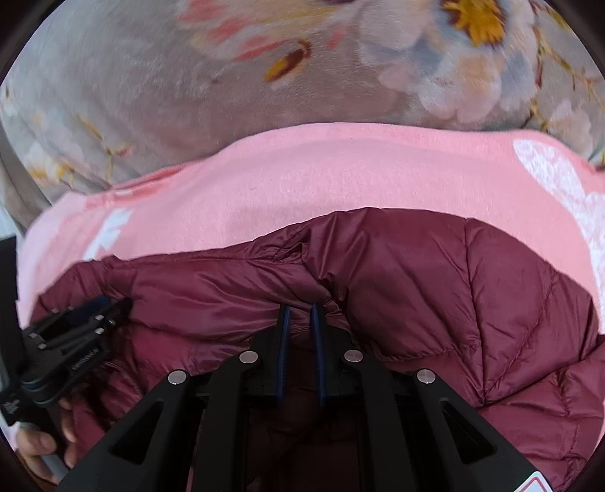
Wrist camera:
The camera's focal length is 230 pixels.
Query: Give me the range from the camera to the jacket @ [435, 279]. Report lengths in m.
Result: 0.084 metres
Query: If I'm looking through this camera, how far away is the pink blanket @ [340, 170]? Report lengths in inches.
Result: 6.5 inches
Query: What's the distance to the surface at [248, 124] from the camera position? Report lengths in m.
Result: 0.225 metres
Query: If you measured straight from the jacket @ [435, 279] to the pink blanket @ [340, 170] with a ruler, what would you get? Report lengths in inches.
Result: 4.4 inches
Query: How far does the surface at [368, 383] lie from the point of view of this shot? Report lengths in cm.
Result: 6.1 centimetres
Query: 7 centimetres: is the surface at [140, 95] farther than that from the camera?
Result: yes
